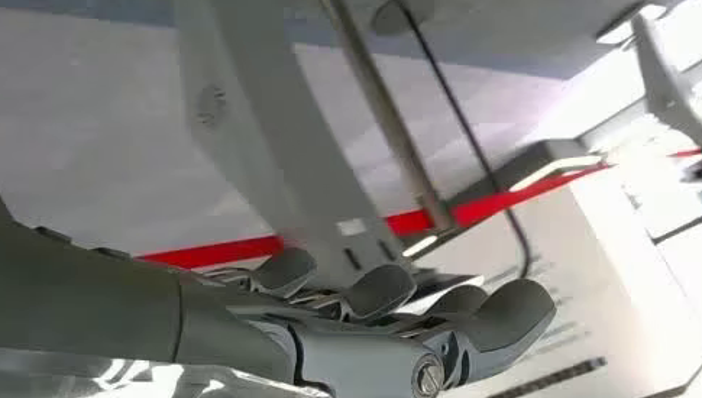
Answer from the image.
the point at (288,149) depth value (cm) = 119
greater camera distance (the point at (319,203), the point at (665,236)) = point at (665,236)
foreground pick, the point at (313,132) vs the point at (628,345) = point at (313,132)
